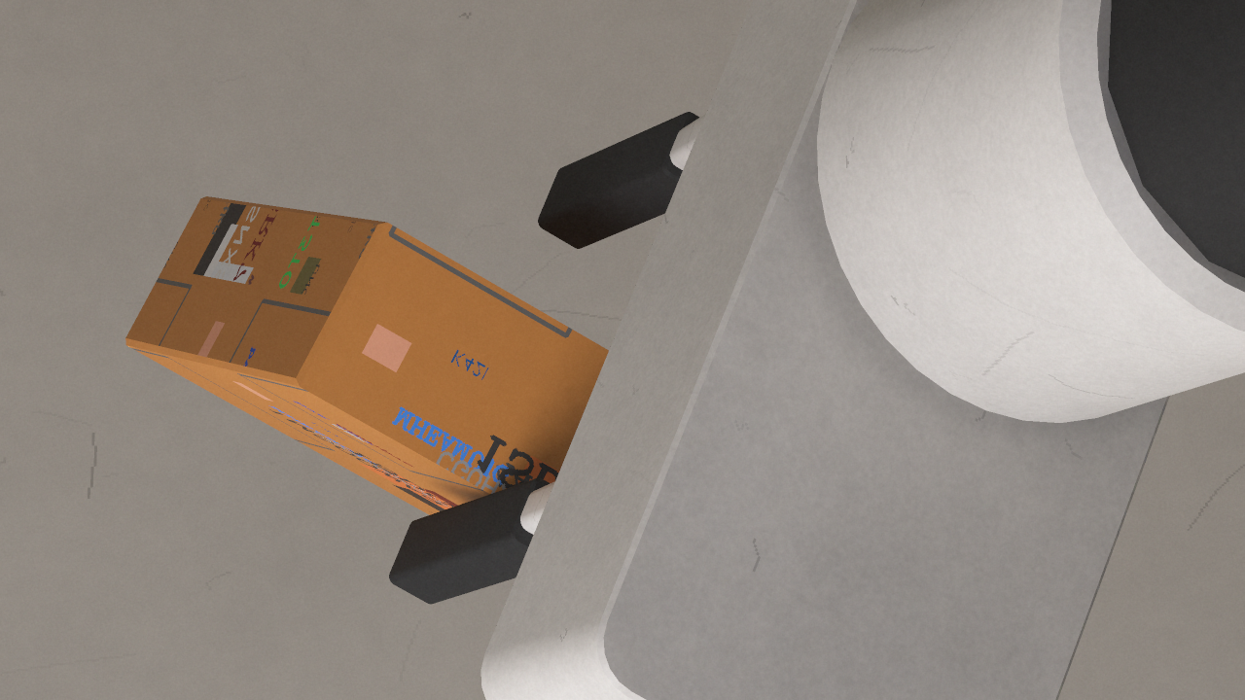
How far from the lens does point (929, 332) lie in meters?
0.67

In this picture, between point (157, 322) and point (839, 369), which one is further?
point (157, 322)

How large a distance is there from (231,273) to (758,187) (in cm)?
16.0

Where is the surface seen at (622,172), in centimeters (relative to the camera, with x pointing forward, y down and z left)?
(80.1, -2.4, 0.0)

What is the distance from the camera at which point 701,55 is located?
1.41 m

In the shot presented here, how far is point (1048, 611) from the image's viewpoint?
0.68 metres

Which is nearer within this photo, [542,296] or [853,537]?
[853,537]

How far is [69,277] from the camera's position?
4.435ft

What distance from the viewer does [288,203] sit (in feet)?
4.50

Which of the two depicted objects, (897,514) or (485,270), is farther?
(485,270)

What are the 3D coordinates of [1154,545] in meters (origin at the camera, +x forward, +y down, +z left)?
(1.278, 0.043, -0.117)

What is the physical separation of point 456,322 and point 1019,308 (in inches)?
5.71

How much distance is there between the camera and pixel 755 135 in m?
0.69

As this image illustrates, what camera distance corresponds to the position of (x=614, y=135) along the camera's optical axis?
4.548ft

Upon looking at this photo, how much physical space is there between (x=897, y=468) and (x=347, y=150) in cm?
71.6

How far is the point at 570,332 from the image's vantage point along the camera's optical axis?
0.79 meters

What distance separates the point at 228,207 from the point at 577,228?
0.186 ft
